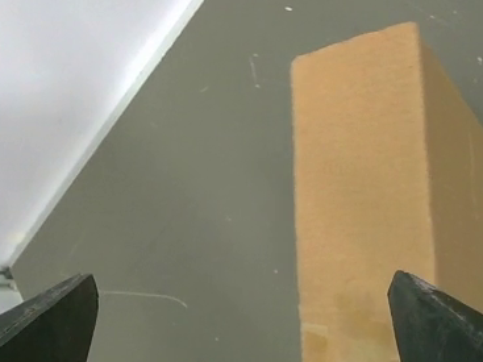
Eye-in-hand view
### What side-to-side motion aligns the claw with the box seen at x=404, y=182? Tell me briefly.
0.068 m to the right, approximately.

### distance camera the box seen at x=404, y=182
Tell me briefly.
Somewhere near 0.213 m.

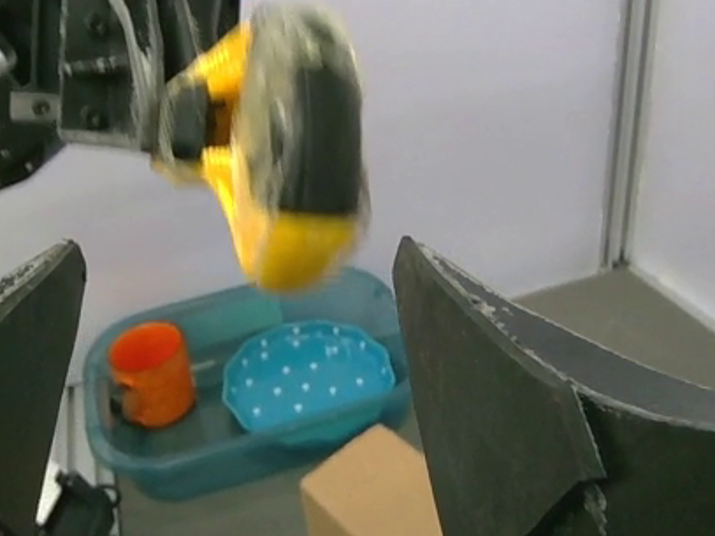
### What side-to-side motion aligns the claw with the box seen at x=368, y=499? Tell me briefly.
0.063 m to the right, approximately.

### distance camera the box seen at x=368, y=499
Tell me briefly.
Somewhere near 0.365 m.

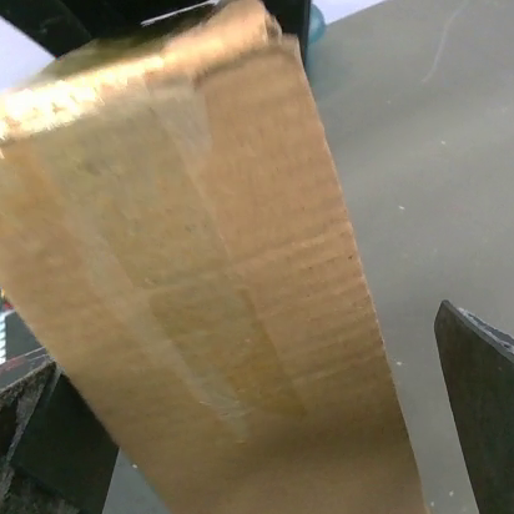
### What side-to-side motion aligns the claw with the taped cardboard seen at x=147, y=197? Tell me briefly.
0.022 m to the left, approximately.

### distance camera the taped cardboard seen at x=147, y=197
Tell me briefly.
Somewhere near 0.080 m.

